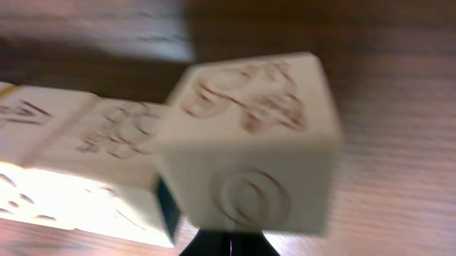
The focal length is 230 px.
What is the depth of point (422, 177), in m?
0.072
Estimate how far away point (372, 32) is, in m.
0.049
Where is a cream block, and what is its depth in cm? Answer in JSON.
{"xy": [249, 136], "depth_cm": 3.9}
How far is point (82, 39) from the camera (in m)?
0.061
